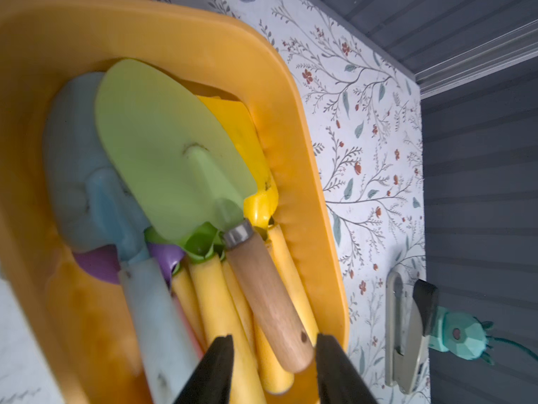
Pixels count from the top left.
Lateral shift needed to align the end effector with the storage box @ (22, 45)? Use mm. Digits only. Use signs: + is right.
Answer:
-97
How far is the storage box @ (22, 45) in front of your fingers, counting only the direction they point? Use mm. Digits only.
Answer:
48
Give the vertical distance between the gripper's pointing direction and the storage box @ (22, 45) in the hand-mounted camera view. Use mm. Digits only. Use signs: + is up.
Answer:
+101
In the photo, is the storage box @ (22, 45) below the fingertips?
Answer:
no
